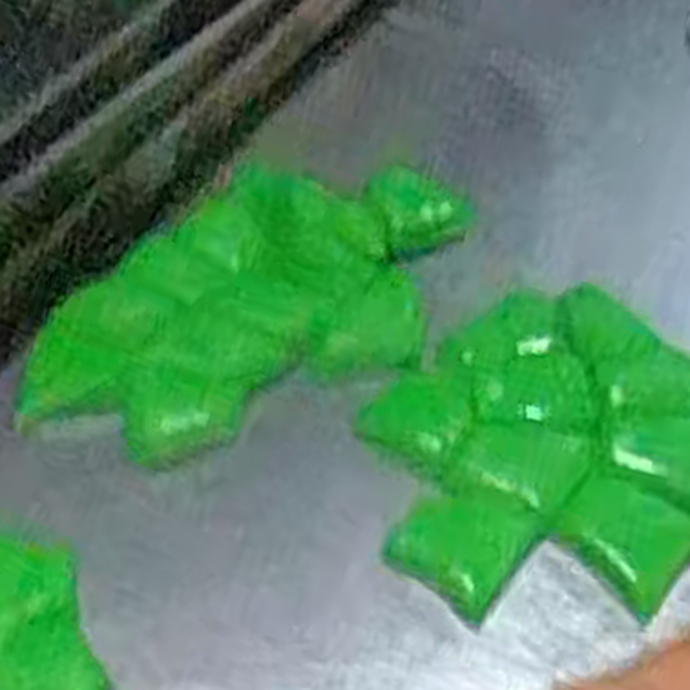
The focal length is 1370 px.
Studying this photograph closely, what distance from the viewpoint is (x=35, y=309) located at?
0.624 m

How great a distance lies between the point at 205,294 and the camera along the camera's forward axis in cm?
63.2

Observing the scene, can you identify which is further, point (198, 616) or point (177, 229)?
point (177, 229)

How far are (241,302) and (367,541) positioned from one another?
0.404ft

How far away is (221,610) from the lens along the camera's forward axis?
1.902ft

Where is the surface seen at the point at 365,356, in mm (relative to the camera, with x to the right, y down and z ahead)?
(9, 5, 624)

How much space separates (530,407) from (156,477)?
165 mm

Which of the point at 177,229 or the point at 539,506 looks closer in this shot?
the point at 539,506

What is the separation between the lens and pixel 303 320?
62.8 cm

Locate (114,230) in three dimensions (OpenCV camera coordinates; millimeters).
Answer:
(-109, -54, 639)

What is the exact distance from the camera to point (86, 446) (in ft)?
1.993

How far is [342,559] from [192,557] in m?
0.063

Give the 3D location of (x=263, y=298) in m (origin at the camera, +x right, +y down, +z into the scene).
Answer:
(-0.037, -0.022, 0.630)

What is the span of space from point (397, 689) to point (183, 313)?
0.625 ft

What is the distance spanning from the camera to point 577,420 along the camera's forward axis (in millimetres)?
600

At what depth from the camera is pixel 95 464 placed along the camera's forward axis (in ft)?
1.982

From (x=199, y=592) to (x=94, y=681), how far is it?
56mm

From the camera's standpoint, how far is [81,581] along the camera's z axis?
1.906ft

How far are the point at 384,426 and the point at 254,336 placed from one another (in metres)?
0.071

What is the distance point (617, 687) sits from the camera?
0.356 meters

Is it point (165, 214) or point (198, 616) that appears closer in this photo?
point (198, 616)
